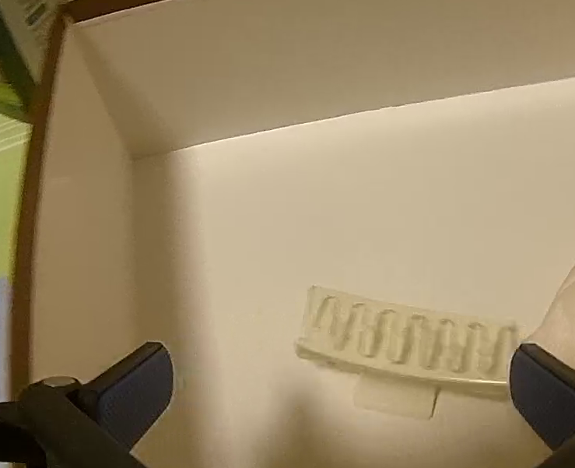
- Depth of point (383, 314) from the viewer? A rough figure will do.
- 23 cm
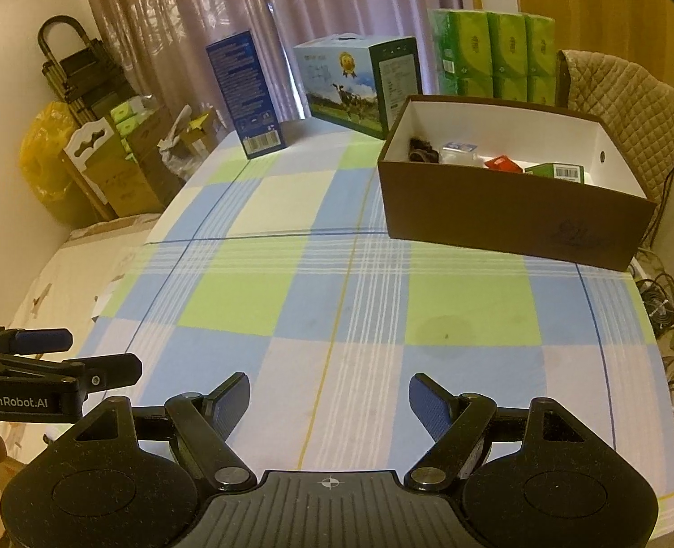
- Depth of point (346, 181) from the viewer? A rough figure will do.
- 57 cm
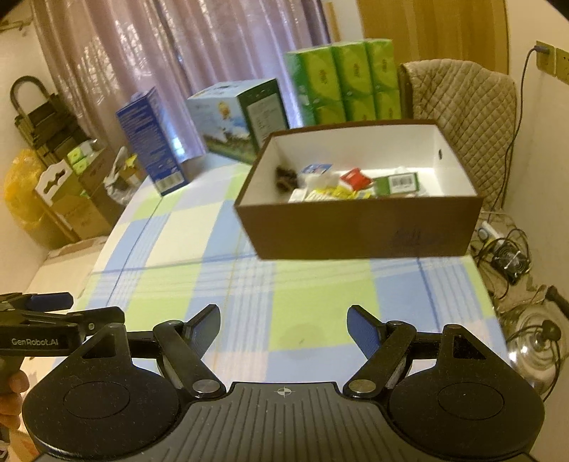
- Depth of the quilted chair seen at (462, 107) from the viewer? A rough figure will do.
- 57 cm
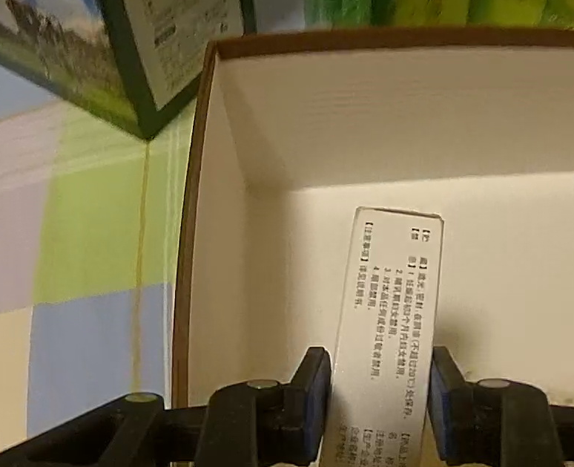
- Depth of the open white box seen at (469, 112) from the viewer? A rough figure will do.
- 28 cm
